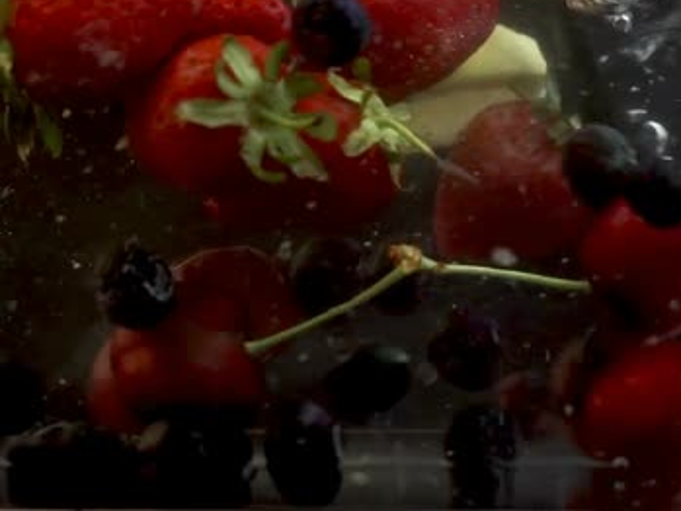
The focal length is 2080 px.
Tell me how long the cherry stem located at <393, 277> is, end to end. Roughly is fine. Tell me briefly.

Maybe 51 mm.

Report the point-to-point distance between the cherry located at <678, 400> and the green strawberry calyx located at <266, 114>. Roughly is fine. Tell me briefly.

Close to 73 mm.

